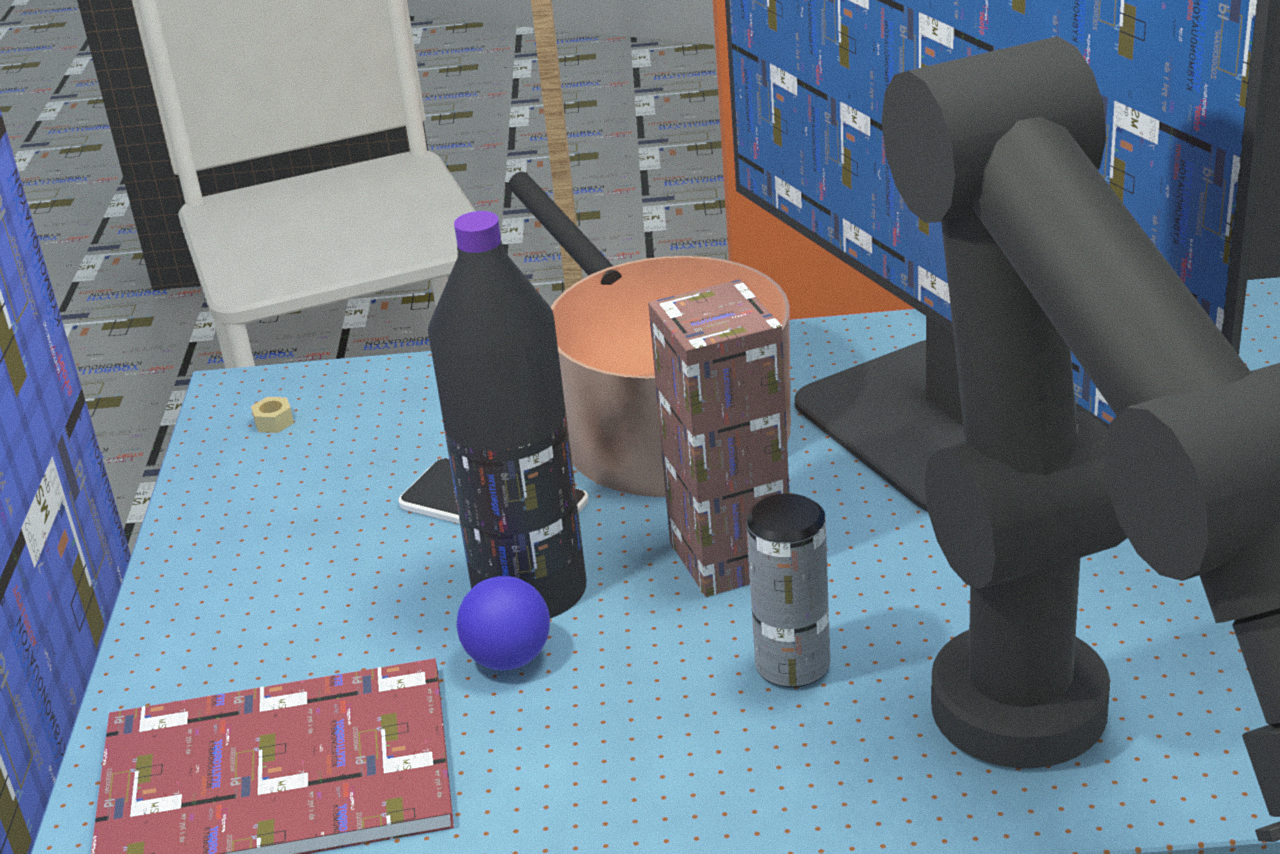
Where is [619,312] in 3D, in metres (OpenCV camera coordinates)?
(-0.018, -0.100, 1.589)

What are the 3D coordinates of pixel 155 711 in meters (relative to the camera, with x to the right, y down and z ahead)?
(-0.341, 0.200, 1.284)

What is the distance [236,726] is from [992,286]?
600 millimetres

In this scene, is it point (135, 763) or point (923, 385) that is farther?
point (923, 385)

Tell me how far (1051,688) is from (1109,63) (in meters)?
0.407

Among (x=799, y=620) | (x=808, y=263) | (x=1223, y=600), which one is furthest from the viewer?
(x=808, y=263)

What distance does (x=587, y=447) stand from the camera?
58.45 inches

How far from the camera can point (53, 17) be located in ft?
17.051

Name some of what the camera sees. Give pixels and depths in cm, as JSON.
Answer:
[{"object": "nut", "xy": [272, 414], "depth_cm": 159.9}, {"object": "ball", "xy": [503, 623], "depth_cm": 127.0}]

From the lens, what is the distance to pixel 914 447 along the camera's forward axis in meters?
1.488

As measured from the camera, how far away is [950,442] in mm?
1489

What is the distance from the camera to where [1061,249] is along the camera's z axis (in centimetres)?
96.7

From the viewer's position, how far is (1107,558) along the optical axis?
136.2cm

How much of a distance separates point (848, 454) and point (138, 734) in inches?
23.74

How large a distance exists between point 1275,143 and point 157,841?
2.018 metres

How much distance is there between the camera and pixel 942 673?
121.8cm

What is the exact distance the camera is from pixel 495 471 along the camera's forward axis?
4.199 ft

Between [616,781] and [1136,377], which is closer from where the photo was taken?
[1136,377]
